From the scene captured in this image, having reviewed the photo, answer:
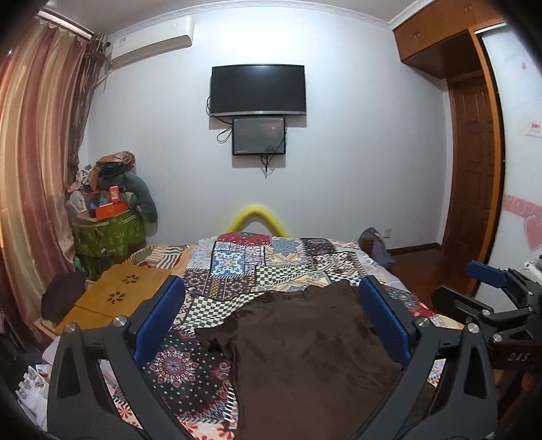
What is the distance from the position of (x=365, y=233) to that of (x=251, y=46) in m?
1.935

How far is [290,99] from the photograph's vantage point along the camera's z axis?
4.588 ft

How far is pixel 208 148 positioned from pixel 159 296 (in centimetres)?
161.3

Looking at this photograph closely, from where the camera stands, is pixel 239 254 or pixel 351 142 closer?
pixel 239 254

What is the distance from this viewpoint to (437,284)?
1.340m

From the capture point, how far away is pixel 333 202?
1710 mm

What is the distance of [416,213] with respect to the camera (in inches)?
71.42

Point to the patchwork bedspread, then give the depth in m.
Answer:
[257,267], 0.762 m

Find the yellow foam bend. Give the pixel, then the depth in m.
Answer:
[261,213], 1.663 m

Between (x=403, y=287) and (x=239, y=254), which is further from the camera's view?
(x=239, y=254)

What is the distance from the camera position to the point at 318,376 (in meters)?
0.273

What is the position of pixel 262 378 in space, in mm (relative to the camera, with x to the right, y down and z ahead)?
(-17, 276, 278)

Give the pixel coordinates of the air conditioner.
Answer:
(152, 37)

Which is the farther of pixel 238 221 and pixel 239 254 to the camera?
pixel 238 221

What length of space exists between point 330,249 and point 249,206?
91.9cm

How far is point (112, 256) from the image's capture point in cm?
120.8

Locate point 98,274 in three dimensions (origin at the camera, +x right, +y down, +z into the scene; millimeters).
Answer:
(-1456, 472, 1244)

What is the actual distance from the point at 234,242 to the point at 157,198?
1.079 m

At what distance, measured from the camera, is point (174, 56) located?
125.6 cm

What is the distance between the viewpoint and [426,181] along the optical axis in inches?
67.97
